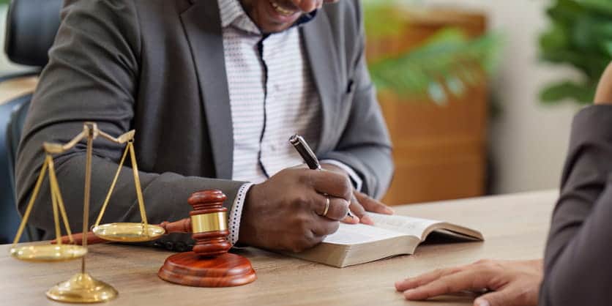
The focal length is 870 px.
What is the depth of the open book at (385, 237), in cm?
139.8
